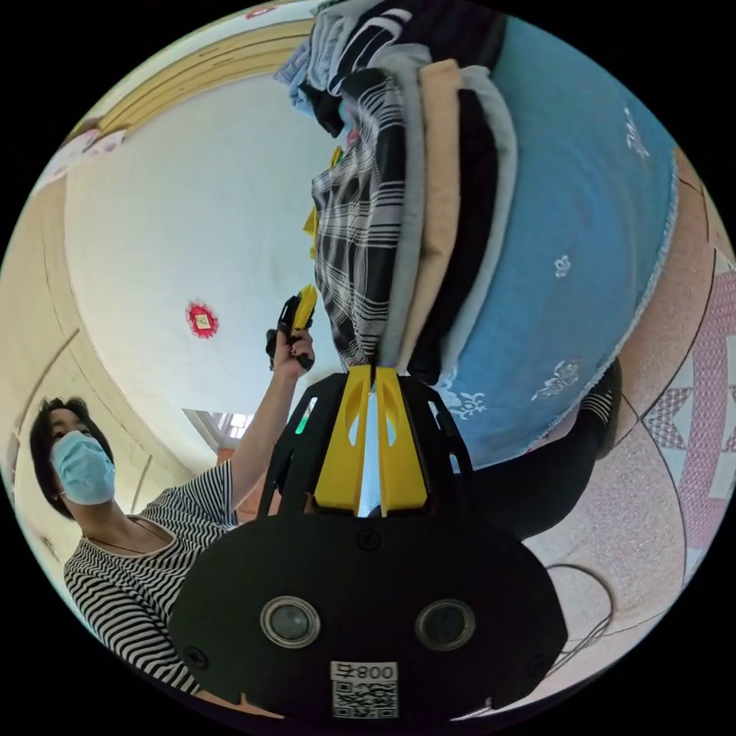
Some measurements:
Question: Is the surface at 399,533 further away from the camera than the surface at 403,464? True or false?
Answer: False.

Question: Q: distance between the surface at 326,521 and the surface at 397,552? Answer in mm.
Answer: The 3D distance between the surface at 326,521 and the surface at 397,552 comes to 20 mm.

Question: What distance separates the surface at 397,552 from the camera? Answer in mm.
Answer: In camera coordinates, the surface at 397,552 has a depth of 42 mm.

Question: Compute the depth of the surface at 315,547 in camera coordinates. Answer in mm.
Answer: From where the picture was taken, the surface at 315,547 is about 42 mm away.

